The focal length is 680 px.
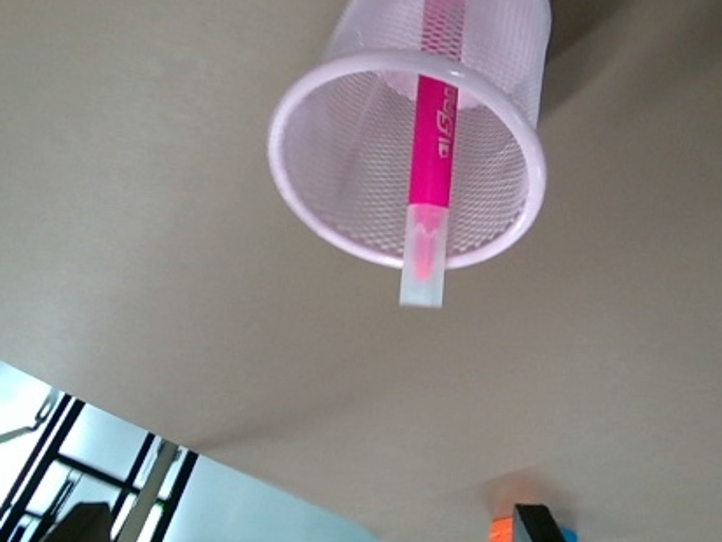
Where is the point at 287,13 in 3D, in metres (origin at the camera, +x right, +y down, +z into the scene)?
(-0.031, -0.109, 0.285)

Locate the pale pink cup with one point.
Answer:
(409,98)

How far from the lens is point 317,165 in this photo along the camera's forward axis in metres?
0.232

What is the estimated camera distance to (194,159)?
0.372 m

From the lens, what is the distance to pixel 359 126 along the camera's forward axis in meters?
0.253

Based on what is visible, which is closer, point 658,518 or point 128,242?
point 128,242

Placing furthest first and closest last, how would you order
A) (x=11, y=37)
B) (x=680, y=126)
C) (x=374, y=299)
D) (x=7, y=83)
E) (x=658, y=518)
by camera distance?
(x=658, y=518) > (x=374, y=299) > (x=7, y=83) > (x=11, y=37) > (x=680, y=126)

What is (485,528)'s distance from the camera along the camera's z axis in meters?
0.722

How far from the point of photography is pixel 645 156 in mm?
301

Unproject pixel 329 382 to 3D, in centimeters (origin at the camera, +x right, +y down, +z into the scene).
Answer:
(-2.5, 8.8, 54.1)

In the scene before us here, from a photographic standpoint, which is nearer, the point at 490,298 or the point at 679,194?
the point at 679,194

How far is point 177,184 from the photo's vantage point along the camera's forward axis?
39.2cm

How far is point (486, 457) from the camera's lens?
582mm

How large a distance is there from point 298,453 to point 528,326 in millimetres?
337

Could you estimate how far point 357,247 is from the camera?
23.4cm

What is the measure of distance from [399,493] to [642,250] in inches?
17.19

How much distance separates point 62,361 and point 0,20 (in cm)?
38.4

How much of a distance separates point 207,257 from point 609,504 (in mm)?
416
